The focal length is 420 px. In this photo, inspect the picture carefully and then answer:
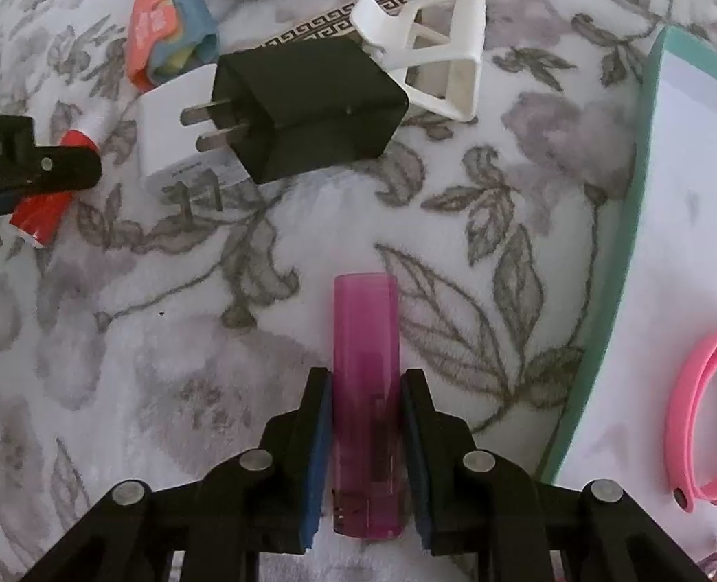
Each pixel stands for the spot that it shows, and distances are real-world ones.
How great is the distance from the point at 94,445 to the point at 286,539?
11.3cm

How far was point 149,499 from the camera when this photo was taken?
2.65 inches

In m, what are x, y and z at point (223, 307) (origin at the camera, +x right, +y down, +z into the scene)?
(-0.047, 0.006, 0.141)

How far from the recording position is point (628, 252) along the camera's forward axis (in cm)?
10.0

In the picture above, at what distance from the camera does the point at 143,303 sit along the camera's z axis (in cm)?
14.5

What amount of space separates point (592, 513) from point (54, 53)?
352 mm

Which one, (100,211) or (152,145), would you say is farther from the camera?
(100,211)

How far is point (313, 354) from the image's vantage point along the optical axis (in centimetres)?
13.4

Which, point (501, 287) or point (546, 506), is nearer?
point (546, 506)

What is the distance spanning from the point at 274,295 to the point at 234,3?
164 millimetres

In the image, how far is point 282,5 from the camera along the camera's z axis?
175mm

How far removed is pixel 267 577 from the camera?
11.7 cm

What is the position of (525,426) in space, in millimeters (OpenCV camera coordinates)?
(52, 43, 120)

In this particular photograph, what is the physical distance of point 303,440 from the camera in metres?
0.089

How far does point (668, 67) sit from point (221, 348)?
217 millimetres

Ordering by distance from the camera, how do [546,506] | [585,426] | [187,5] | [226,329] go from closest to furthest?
[546,506] → [585,426] → [226,329] → [187,5]

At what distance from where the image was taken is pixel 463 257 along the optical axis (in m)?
0.135

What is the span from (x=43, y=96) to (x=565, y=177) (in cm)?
28.9

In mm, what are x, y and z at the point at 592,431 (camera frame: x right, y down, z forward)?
(73, 45, 113)

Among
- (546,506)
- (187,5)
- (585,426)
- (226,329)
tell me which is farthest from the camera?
(187,5)

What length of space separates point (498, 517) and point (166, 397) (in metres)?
0.117

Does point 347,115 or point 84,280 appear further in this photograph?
point 84,280

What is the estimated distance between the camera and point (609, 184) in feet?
0.437
